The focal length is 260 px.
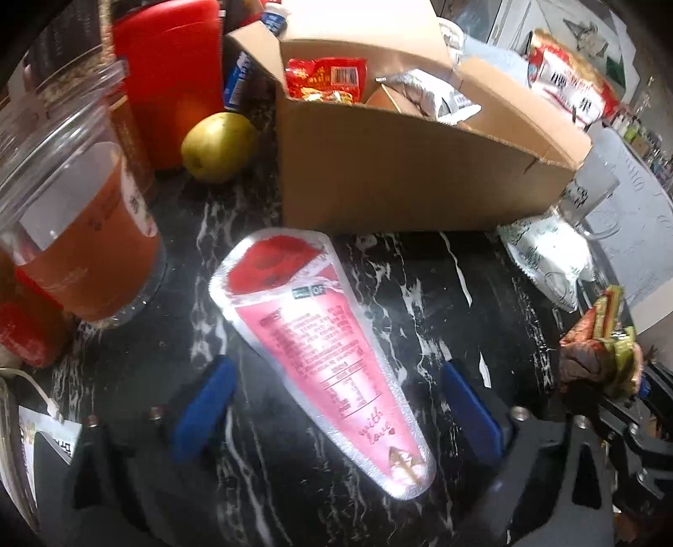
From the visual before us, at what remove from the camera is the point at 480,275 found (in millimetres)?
162

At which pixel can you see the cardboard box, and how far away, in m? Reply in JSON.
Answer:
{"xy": [404, 177], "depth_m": 0.121}

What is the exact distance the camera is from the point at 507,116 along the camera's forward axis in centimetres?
18.8

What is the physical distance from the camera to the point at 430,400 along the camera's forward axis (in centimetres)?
11.7

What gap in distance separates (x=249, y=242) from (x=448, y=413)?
0.15 metres

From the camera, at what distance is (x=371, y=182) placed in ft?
0.40

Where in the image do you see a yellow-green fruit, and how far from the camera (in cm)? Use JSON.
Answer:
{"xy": [218, 145], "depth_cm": 13.6}

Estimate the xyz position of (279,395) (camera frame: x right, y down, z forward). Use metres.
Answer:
(-0.026, 0.051, 0.111)

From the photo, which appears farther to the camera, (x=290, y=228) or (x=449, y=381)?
(x=290, y=228)

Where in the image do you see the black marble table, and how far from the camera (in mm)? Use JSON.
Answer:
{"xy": [421, 303], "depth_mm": 145}

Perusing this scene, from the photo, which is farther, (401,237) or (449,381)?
(401,237)

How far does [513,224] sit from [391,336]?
0.438 feet

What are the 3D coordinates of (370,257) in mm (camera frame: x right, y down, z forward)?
(21, -16, 156)

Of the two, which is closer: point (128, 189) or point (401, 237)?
point (128, 189)

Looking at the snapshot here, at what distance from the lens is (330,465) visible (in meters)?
0.10

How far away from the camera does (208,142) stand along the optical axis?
0.13 metres

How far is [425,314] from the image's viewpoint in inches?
5.59

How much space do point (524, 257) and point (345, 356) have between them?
0.15m

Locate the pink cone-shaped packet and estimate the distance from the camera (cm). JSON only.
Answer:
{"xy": [323, 349], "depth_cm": 12.1}

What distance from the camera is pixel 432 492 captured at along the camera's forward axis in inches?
3.62

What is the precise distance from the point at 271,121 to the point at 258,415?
27.0cm

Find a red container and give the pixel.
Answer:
(168,76)
